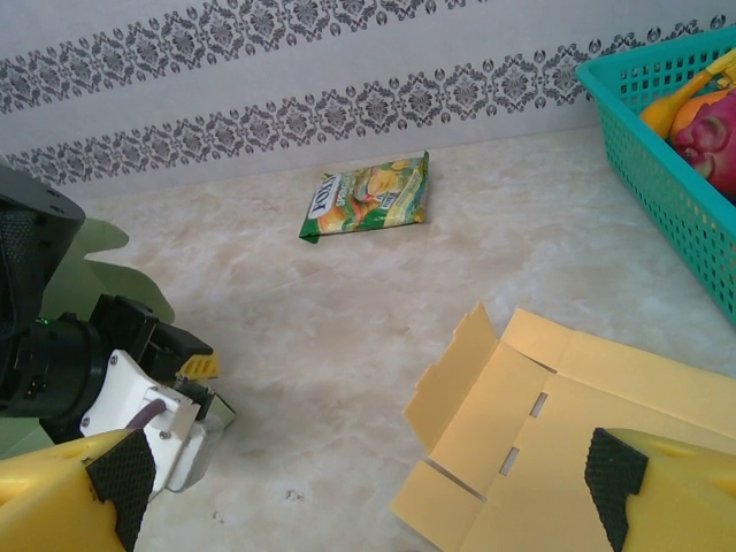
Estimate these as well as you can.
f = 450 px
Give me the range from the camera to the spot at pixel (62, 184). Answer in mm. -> Roughly 803 millimetres.
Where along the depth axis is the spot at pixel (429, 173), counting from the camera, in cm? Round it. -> Roughly 58 centimetres.
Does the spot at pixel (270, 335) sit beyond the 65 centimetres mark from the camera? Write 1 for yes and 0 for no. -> 0
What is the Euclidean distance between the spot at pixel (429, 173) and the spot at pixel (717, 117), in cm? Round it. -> Roughly 30 centimetres.
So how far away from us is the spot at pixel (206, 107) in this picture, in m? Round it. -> Roughly 0.65 metres.
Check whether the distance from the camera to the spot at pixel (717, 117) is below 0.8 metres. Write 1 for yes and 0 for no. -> 1
